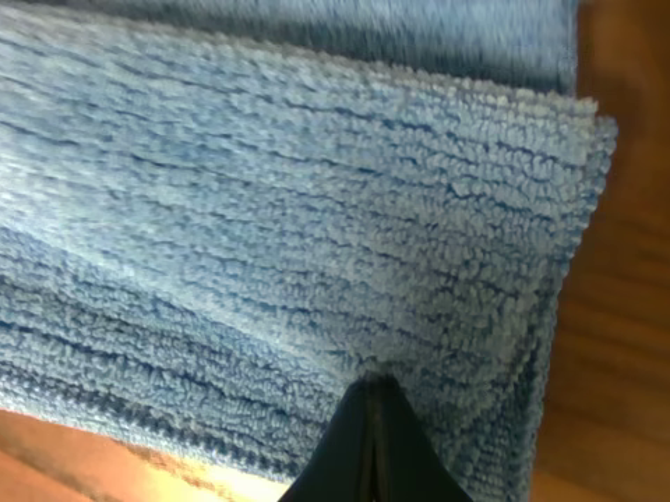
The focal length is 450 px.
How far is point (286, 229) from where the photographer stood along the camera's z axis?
0.349 ft

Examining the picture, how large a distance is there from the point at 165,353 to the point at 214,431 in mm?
22

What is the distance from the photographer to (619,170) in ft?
0.30

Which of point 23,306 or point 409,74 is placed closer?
point 409,74

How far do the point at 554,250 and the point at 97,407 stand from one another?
0.12 m

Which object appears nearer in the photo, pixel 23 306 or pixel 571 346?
pixel 571 346

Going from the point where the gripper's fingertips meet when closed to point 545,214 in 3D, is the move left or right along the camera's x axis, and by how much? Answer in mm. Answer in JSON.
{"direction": "right", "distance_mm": 38}

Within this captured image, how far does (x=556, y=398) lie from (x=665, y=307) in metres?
0.03

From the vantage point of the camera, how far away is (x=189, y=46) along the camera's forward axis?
105 mm

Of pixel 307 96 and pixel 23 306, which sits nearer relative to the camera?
pixel 307 96

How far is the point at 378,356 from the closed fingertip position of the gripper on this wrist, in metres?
0.01

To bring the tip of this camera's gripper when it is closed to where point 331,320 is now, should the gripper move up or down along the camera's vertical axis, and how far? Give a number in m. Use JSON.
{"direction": "up", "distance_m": 0.018}

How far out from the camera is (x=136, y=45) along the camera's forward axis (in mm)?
107

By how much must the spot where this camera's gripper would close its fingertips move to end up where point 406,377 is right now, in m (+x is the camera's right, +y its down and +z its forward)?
(0.010, -0.006, 0.008)

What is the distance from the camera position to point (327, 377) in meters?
0.11

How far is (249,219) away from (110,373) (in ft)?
0.17

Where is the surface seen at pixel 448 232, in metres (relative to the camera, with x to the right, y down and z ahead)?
(0.025, -0.004, 0.098)

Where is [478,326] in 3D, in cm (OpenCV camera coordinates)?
(3.2, 1.7, 9.9)

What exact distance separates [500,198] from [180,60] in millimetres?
78

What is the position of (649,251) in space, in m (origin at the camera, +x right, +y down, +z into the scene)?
(0.068, 0.000, 0.093)

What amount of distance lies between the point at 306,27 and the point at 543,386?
0.10 meters

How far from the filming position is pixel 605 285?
9.5 cm

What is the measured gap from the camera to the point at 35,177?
117 mm

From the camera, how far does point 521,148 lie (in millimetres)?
92

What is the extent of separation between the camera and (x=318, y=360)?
106 millimetres
